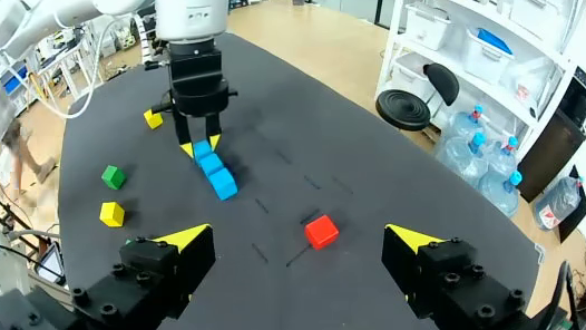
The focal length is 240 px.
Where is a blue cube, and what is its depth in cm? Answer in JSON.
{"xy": [222, 181], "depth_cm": 32.3}
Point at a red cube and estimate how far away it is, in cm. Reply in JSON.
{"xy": [320, 231], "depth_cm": 27.6}
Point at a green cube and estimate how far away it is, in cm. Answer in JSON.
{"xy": [113, 175], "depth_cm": 31.0}
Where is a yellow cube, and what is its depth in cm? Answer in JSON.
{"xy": [113, 212], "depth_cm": 26.0}
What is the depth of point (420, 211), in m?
0.330
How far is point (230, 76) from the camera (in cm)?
57.5
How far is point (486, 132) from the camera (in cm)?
100.2
